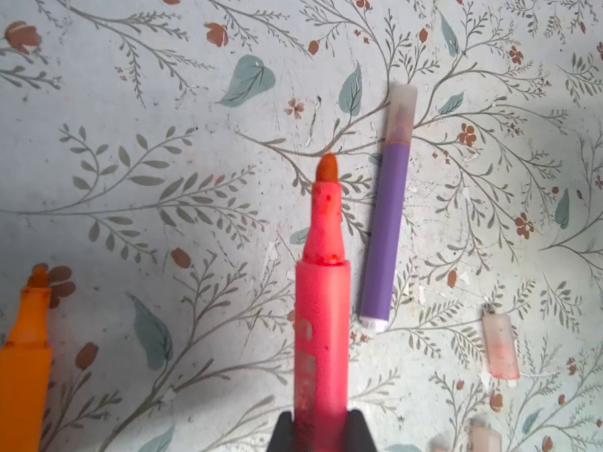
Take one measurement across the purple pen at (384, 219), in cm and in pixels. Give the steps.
Physical size ≈ 13.3 cm
Edges: (371, 327), (401, 84)
Size in the image = √((401 - 371)² + (327 - 84)²) = 245 px
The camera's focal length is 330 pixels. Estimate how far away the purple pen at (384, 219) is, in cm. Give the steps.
Depth = focal length × physical size / size in the image = 330 × 13.3 / 245 = 17.9 cm
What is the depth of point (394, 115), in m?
0.188
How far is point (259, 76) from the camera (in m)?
0.167
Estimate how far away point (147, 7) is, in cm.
14.9
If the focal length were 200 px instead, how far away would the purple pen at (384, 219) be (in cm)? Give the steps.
Depth = focal length × physical size / size in the image = 200 × 13.3 / 245 = 10.9 cm
